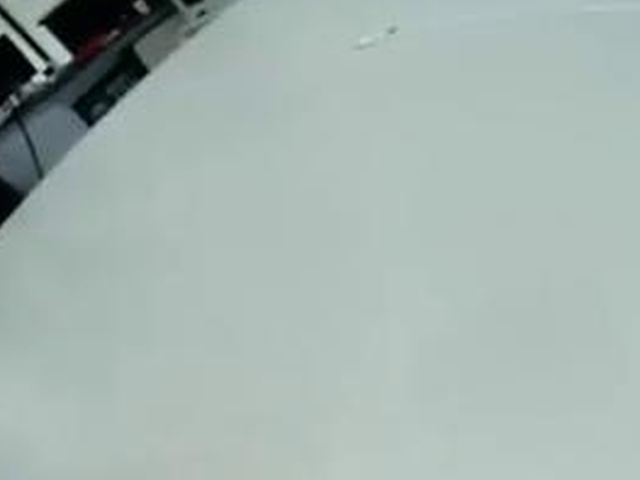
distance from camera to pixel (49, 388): 236 millimeters.
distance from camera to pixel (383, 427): 149 millimeters.
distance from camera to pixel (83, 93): 1934 millimeters.
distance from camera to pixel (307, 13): 636 millimeters.
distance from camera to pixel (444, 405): 147 millimeters.
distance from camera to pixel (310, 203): 265 millimeters.
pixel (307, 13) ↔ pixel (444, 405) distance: 599 millimeters.
